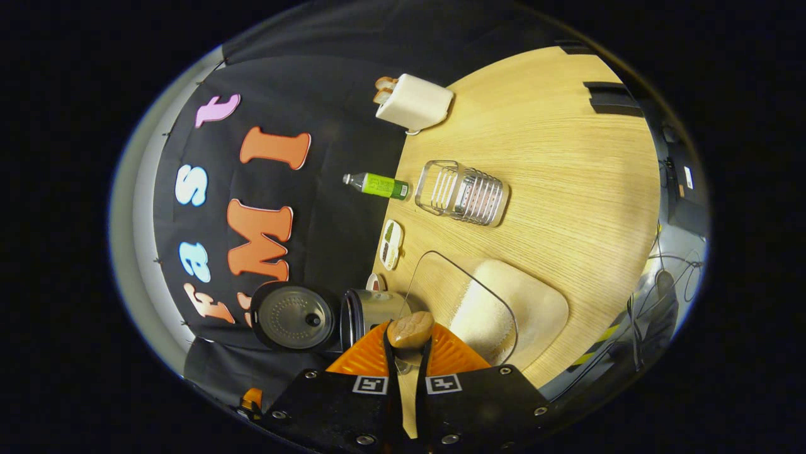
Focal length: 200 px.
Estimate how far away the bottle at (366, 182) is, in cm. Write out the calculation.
Real span: about 19.3 cm
Edges: (342, 178), (408, 191)
Span in the image = sqrt((408 - 342)^2 + (191 - 178)^2) = 67 px
Distance from the camera = focal length * real span / span in the image = 200 * 19.3 / 67 = 57.6 cm
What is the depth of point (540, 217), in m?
0.20
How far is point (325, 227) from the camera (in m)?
0.79
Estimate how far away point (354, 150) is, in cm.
71.2
